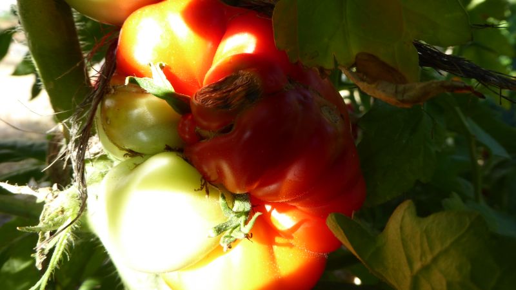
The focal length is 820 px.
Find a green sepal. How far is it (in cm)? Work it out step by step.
Pixel: (162, 89)
Opposite edges: (127, 77), (190, 110)
Apparent size = √((190 - 127)² + (110 - 77)²) = 71 px
True size ≈ 3.3 cm
Distance from the camera = focal length × true size / apparent size = 820 × 3.3 / 71 = 38.1 cm
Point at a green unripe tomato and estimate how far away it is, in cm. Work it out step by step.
Pixel: (155, 214)
Opposite edges: (96, 193), (217, 238)
Apparent size = √((217 - 96)² + (238 - 193)²) = 129 px
True size ≈ 5.8 cm
Distance from the camera = focal length × true size / apparent size = 820 × 5.8 / 129 = 36.9 cm
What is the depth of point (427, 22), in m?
0.368
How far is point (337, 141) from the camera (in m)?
0.370
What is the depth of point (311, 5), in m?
0.365
